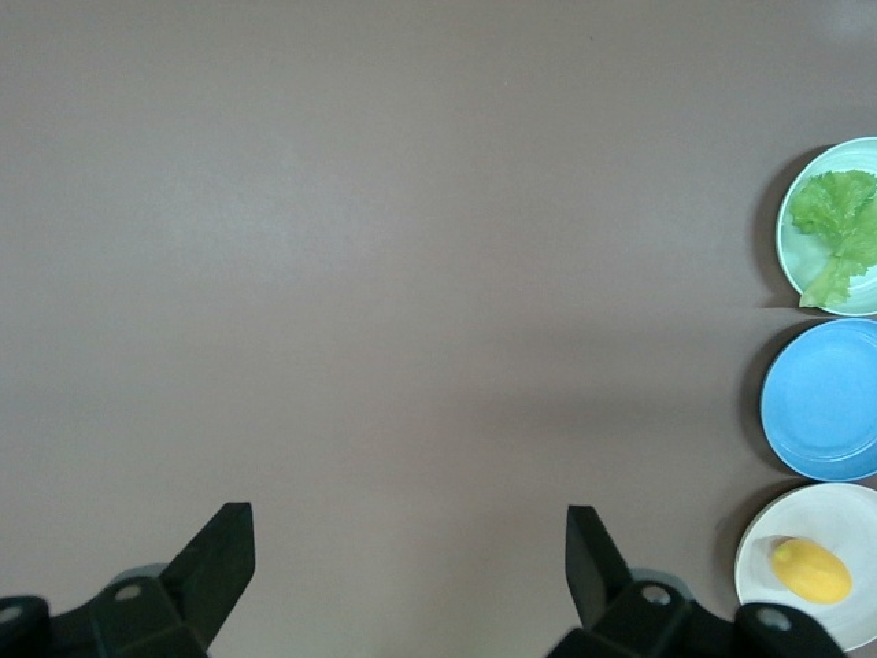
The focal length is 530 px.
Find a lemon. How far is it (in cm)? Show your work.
Position in the image: (809, 573)
Edges: (796, 594), (826, 550)
Apparent size = sqrt((826 - 796)^2 + (594 - 550)^2) = 53 px
Real size: about 6.4 cm
Depth = focal length * real size / apparent size = 530 * 6.4 / 53 = 64.0 cm
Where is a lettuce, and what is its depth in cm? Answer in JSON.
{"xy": [839, 228], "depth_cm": 59.6}
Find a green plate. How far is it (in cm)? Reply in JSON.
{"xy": [809, 258], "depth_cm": 61.8}
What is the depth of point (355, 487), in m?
0.655
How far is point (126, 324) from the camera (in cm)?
62.5
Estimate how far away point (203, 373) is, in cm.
63.4
